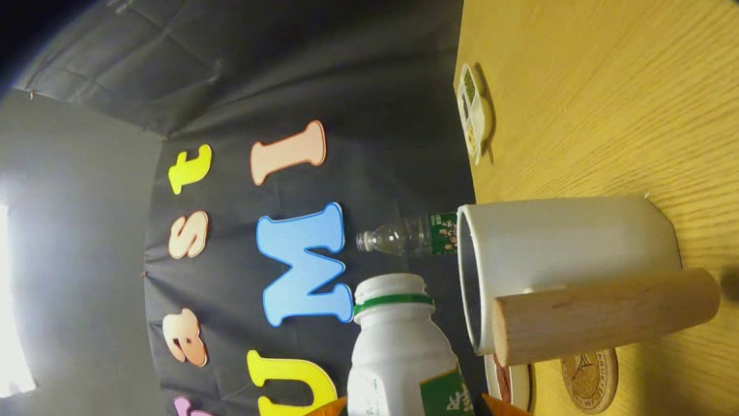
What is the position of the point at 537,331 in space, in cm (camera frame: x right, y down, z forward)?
(3.7, 3.0, 5.8)

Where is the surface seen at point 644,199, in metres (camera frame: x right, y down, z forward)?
(0.108, -0.012, 0.093)

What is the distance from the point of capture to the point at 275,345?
0.83 metres

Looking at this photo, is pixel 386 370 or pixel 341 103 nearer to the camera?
pixel 386 370

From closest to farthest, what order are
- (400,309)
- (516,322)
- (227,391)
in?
(516,322), (400,309), (227,391)

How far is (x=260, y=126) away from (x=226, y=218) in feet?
1.33

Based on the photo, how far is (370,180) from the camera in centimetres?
91.7

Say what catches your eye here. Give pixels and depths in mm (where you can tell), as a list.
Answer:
- round coaster [591,380]: 127 mm
- clear plastic bottle [407,234]
- tabletop [663,89]
- white cup [566,248]: 86 mm

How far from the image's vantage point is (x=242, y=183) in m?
1.07

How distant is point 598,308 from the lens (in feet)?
0.18

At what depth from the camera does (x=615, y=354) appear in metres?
0.11

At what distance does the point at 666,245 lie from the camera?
7.5 centimetres

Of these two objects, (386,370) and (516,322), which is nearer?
(516,322)

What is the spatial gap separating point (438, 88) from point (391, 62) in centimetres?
20.1

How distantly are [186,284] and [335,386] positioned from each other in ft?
2.31

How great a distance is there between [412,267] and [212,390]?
876 mm

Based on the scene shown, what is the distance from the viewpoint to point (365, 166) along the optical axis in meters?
0.94

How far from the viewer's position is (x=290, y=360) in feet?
2.64
